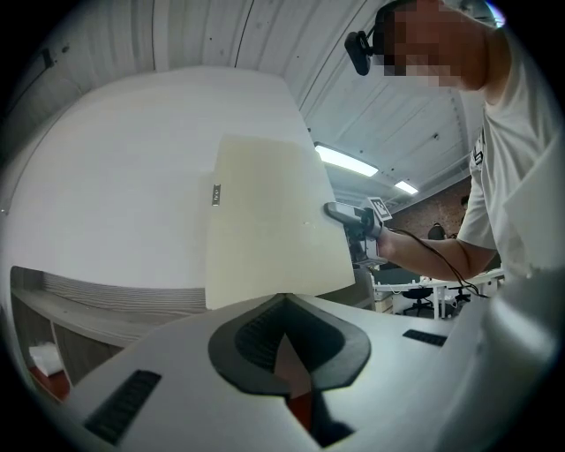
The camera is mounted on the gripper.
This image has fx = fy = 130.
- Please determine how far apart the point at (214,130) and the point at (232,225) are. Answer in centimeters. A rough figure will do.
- 41 centimetres
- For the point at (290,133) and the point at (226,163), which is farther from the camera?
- The point at (290,133)
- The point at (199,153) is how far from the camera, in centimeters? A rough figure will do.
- 32 centimetres
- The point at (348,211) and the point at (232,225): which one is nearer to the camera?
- The point at (232,225)
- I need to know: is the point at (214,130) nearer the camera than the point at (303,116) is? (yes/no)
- Yes
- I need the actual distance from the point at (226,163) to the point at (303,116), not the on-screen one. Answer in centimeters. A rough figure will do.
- 161 centimetres
